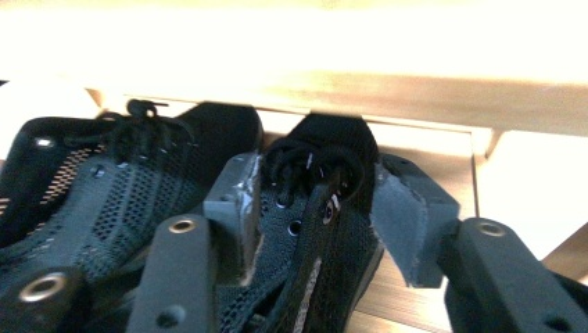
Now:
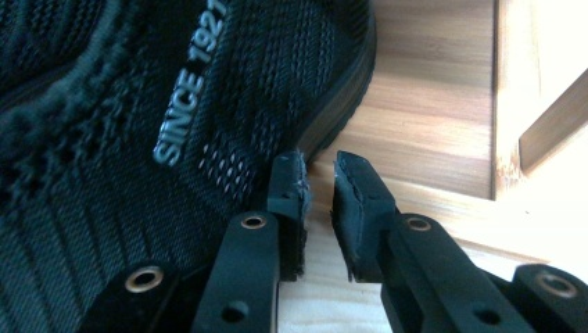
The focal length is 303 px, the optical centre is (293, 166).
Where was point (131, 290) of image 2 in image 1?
on the gripper
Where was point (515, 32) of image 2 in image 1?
[489, 200]
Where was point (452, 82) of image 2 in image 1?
hidden
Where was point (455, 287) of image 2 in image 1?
on the gripper
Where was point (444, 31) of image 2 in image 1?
hidden
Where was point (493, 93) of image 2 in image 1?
hidden
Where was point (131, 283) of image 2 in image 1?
on the gripper
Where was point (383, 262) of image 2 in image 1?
on the gripper
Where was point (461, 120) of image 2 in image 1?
hidden
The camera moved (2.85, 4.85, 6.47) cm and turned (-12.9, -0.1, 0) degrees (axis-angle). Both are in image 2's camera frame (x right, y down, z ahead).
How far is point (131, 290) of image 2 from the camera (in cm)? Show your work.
In image 1: it moves with the camera, so can't triangulate
Estimated depth ≈ 5.2 cm
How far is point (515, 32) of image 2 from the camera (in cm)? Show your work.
In image 1: (489, 200)
Lens distortion: small
Without the rotation = (489, 200) rotated by (12.9, 0.1, 0) degrees = (490, 131)
Shift in y = 131 − 32 = 99 px
Pixels from centre = 131 − 166 = -35 px
Depth = (focal length × move down − pixels from centre × move ahead) / shift = (303 × 4.85 − (-35) × 6.47) / 99 = (1469.55 − (-226.45)) / 99 = 1696 / 99 = 17.1 cm
